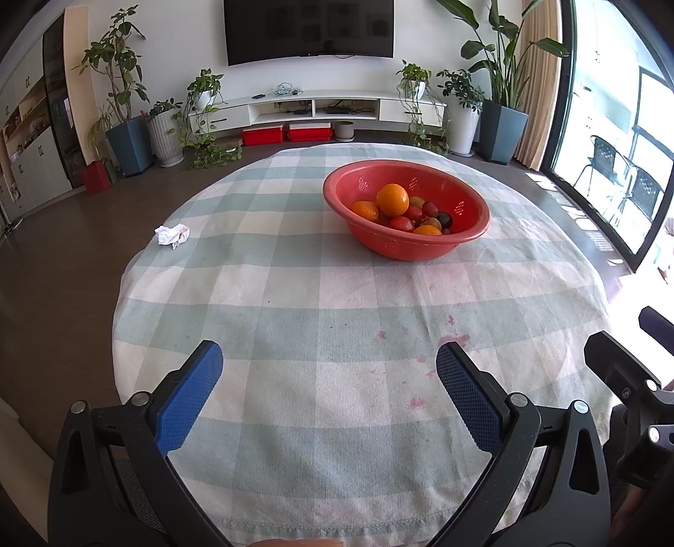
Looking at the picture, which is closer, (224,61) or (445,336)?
(445,336)

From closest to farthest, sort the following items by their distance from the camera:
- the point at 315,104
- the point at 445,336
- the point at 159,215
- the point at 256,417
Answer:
the point at 256,417 → the point at 445,336 → the point at 159,215 → the point at 315,104

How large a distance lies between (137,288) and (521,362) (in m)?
0.41

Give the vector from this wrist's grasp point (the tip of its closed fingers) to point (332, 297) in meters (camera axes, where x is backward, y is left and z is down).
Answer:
(-0.113, -0.004, -0.008)

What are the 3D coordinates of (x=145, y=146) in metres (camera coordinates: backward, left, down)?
(-1.748, 1.675, -1.132)

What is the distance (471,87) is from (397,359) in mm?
2250

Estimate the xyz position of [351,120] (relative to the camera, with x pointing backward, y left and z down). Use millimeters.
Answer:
(-1923, -188, -1251)

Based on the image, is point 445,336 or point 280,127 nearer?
point 445,336

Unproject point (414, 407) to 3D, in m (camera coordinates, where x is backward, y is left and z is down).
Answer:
(-0.166, -0.064, 0.103)

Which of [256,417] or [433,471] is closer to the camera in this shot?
[433,471]

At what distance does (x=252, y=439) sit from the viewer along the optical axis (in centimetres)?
14.9

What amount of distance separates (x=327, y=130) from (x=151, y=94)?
5.606 feet

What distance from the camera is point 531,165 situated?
69.87 inches

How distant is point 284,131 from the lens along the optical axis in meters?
1.97

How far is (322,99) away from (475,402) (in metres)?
2.25

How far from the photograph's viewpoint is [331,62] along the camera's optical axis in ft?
5.34

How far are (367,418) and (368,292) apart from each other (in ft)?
0.40

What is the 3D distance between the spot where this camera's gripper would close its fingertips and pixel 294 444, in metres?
0.09

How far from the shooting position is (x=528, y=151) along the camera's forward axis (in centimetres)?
173.8

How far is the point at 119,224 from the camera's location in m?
1.29

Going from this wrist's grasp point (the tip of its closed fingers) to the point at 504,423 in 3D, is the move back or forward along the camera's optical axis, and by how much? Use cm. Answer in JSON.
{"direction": "back", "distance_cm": 8.1}

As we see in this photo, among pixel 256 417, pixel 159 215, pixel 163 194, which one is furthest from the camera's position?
pixel 163 194

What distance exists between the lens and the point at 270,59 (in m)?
1.58

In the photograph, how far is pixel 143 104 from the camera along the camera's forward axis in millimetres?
1548

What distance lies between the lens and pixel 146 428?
0.05 meters

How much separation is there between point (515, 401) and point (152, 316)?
289mm

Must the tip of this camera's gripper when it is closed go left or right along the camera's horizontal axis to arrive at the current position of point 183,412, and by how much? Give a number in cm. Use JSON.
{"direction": "left", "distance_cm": 4.7}
